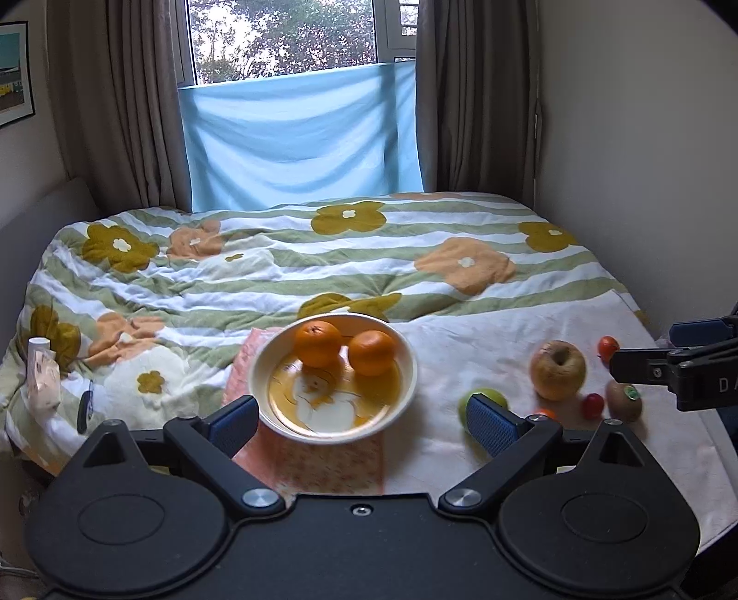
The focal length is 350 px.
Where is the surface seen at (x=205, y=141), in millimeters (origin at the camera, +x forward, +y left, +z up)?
(1354, 742, 858)

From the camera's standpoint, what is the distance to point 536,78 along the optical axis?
42.54 inches

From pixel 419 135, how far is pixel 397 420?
4.573 feet

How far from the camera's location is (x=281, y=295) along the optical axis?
907 millimetres

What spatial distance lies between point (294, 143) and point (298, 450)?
1471mm

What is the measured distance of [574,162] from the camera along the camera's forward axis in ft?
3.512

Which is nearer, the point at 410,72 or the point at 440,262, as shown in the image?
the point at 440,262

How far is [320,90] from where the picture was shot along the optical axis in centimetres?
129.2

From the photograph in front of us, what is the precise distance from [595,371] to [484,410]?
0.390 m

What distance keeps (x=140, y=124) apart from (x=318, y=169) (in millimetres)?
882

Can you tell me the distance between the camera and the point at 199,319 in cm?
85.3

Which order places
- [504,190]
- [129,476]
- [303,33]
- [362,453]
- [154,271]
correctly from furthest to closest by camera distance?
[504,190] → [303,33] → [154,271] → [362,453] → [129,476]

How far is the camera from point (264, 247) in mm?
1067

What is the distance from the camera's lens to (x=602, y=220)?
1.003m

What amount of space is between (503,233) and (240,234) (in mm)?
924

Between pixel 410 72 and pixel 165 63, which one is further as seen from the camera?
pixel 410 72

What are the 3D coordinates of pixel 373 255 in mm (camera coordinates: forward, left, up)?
(1010, -36, 197)

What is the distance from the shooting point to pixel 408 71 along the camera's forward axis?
1263 millimetres

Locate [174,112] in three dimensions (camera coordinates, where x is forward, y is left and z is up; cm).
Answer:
(115.4, 83.3, 93.0)

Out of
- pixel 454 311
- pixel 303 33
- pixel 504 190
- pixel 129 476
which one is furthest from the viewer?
pixel 504 190

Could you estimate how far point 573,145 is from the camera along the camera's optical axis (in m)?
1.043

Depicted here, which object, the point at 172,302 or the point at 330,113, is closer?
the point at 172,302

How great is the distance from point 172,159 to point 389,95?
105.0 cm
